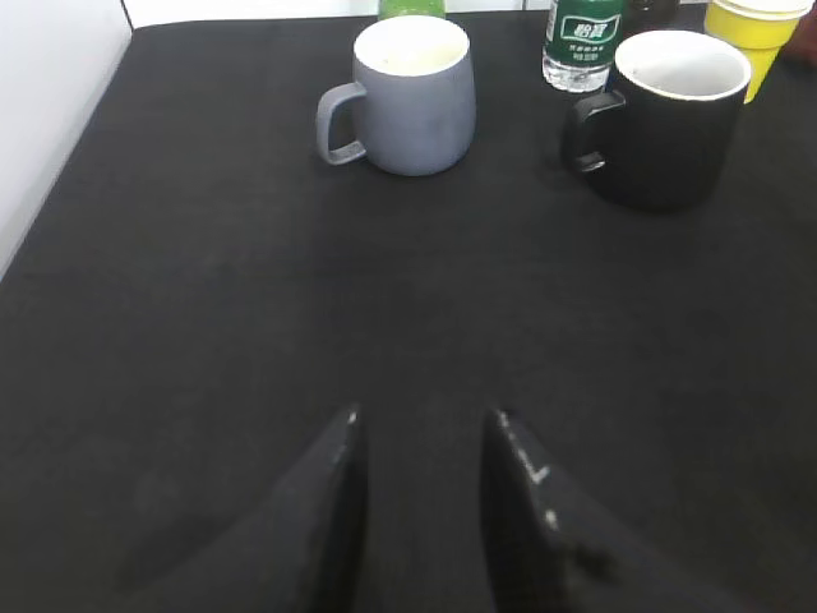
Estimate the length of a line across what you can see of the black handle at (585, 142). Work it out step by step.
Real span ≈ 5.6 cm
Endpoints: (575, 172), (602, 92)
Span in the image = √((602 − 575)² + (172 − 92)²) = 84 px
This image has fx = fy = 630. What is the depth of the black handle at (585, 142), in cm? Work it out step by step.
Distance from the camera = focal length × real span / span in the image = 630 × 5.6 / 84 = 42.0 cm
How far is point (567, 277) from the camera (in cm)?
38.2
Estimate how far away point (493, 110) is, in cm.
51.0
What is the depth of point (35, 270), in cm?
40.2
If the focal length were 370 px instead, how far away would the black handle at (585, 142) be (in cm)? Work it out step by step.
Distance from the camera = focal length × real span / span in the image = 370 × 5.6 / 84 = 24.7 cm
